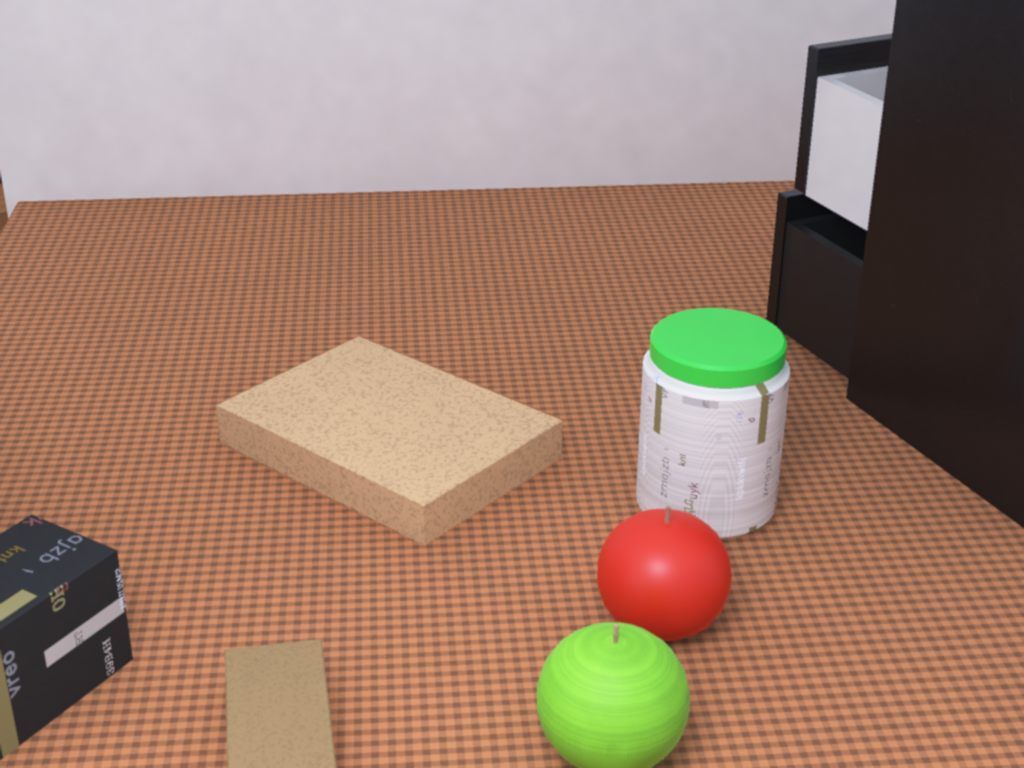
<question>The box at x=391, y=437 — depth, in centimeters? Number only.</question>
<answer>98.7</answer>
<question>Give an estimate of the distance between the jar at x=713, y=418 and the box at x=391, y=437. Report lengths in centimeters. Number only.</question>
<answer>22.0</answer>
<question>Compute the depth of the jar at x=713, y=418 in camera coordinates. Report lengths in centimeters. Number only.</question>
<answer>89.1</answer>
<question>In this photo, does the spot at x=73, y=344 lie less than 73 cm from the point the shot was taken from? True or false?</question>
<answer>false</answer>
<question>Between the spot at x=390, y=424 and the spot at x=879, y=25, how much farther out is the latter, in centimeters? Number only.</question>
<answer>41.3</answer>
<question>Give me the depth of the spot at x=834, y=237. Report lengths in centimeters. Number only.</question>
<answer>115.8</answer>
